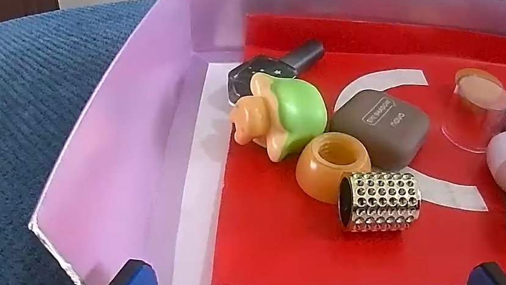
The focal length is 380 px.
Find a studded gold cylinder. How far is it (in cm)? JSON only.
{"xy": [380, 201], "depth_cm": 15.0}
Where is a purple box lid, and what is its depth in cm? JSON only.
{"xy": [110, 128], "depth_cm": 12.6}
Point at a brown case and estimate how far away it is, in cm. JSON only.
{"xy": [380, 128], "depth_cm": 19.5}
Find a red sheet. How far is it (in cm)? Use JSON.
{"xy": [288, 244], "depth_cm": 15.8}
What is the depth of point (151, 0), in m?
0.367
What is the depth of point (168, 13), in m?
0.201
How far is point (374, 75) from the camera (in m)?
0.269
